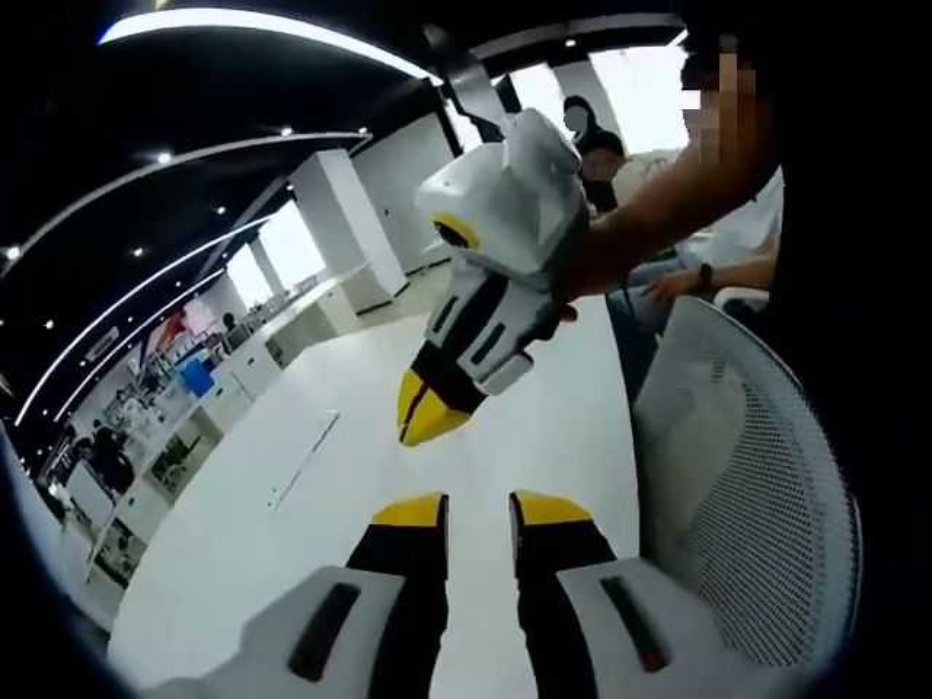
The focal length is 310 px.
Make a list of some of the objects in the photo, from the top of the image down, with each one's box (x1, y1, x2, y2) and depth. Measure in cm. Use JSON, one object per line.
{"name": "black wristwatch", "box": [695, 264, 714, 291], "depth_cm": 65.6}
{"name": "white desk", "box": [234, 277, 358, 366], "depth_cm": 275.3}
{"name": "white desk", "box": [109, 299, 638, 699], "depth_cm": 45.9}

